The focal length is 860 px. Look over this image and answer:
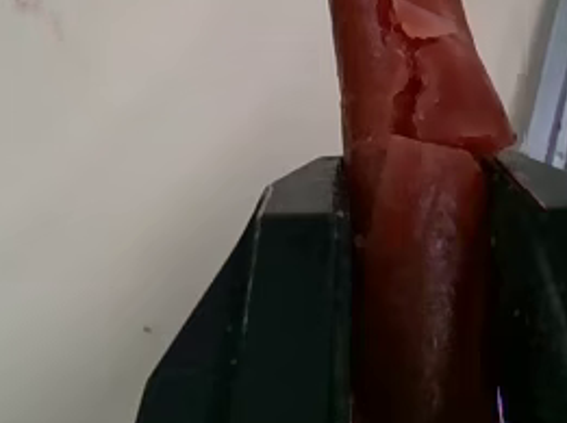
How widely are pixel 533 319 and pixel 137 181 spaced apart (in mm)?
189

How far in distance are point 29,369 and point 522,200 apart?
0.178 metres

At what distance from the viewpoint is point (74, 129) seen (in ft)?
0.834

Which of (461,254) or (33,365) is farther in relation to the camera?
(33,365)

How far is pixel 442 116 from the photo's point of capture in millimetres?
92

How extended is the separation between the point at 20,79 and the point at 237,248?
0.197 m

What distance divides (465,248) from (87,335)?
166 millimetres

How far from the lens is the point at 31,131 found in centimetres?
25.4

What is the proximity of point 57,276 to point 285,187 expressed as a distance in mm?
160

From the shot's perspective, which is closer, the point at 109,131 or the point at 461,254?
the point at 461,254

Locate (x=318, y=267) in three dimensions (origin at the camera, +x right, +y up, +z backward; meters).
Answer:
(0.003, -0.005, -0.074)

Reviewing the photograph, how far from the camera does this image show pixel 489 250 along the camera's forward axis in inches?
3.39

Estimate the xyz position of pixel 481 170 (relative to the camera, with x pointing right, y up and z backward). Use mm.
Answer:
(21, 4, -89)

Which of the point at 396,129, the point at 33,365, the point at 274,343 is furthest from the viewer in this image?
the point at 33,365

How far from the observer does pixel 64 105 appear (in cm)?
25.7

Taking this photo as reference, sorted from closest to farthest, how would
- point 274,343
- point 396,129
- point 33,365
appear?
point 274,343 < point 396,129 < point 33,365

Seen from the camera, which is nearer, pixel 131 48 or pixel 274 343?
pixel 274 343

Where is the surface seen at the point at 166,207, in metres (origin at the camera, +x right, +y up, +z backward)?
(-0.033, 0.002, -0.247)

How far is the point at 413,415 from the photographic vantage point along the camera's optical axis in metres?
0.081

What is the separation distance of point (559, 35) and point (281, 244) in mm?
218

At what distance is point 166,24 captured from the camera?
0.269 metres

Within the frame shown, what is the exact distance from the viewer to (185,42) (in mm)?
267

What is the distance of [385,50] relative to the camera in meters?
0.096
